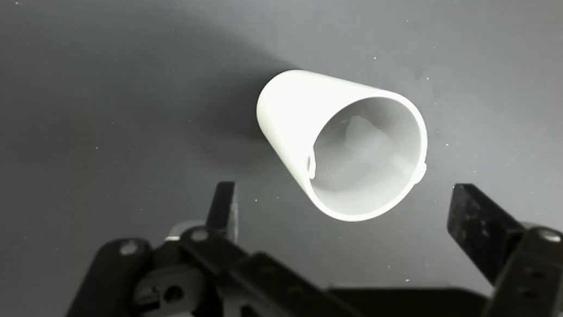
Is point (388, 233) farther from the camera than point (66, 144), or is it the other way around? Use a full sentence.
From the camera's viewpoint, the farther of point (388, 233) and point (66, 144) is point (388, 233).
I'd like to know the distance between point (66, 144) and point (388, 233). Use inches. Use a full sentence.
As the crow flies, point (66, 144) to point (388, 233) is 13.5 in.
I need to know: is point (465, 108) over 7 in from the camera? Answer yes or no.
Yes.
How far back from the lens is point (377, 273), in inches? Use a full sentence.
From where the picture was taken, point (377, 273) is about 18.9 in away.
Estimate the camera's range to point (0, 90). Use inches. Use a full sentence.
The photo places point (0, 90) at a depth of 11.0 in.
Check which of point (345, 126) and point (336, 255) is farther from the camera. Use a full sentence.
Of the two, point (345, 126) and point (336, 255), the farther is point (336, 255).
